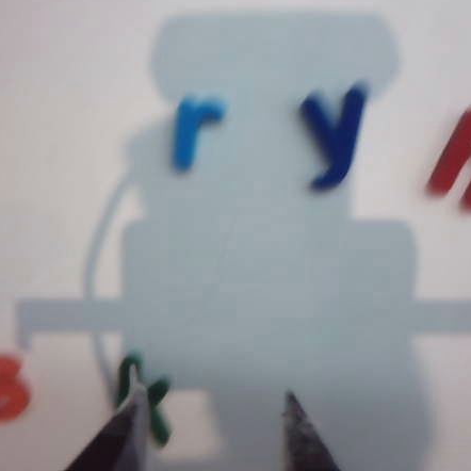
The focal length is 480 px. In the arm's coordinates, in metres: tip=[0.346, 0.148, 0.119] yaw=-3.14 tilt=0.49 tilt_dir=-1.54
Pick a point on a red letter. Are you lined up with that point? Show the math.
Red letter: pixel (460, 148)
Spot straight below the gripper: (242, 298)
Error right in the image ≈ 0.076 m
Error up in the image ≈ 0.058 m
Image right, in the arm's axes = (cos(yaw), sin(yaw)) = (cos(-3.14), sin(-3.14)) = (-1.000, -0.002)
Image up, in the arm's axes = (-sin(yaw), cos(yaw)) = (0.002, -1.000)
Move = error right × image right + error up × image up = 0.076 × (-1.000, -0.002) + 0.058 × (0.002, -1.000) = (-0.076, -0.058) m
New position = tip + move = (0.346, 0.148) + (-0.076, -0.058) = (0.270, 0.090) m
Length of the move = √((-0.076)² + (-0.058)²) = 0.096 m
Lined up (within 0.02 m)? 0.096 ≥ 0.02, so no
